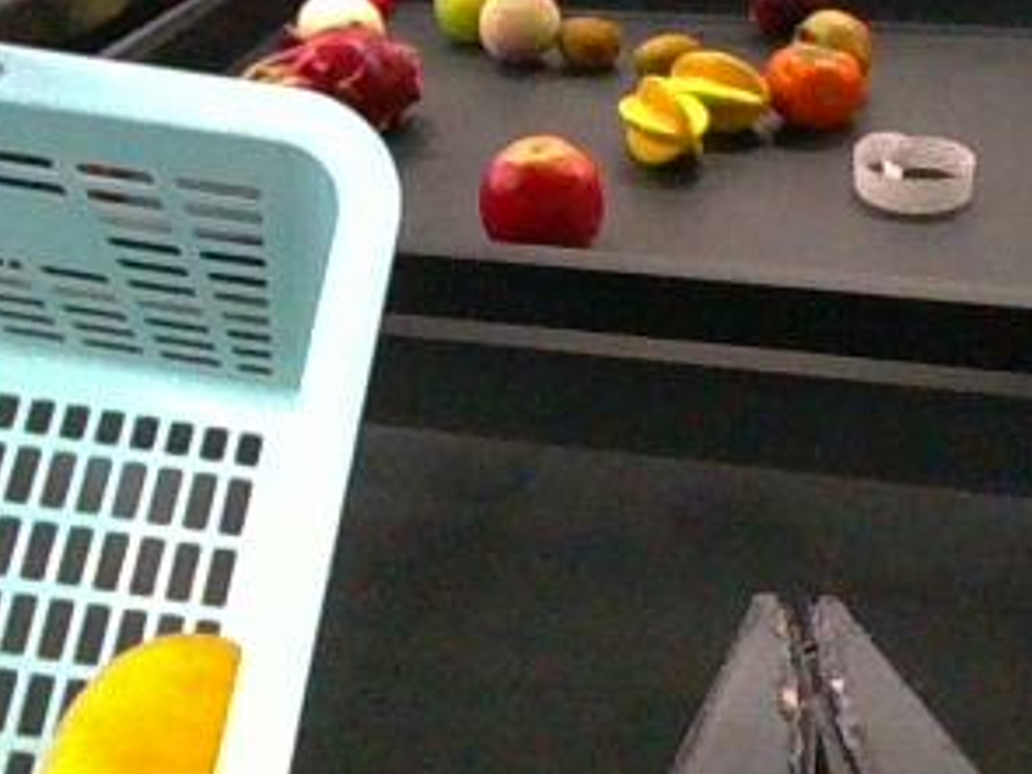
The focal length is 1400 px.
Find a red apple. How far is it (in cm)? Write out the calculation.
Position in the image: (543, 194)
Edges: (481, 190), (603, 190)
Span in pixels = 603 - 481 = 122 px
Actual span ≈ 9.3 cm
Distance from the camera = focal length * actual span / span in pixels = 1400 * 9.3 / 122 = 106.7 cm
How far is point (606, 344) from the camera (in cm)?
83.2
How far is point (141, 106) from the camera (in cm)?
38.5
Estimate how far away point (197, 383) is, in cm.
53.5
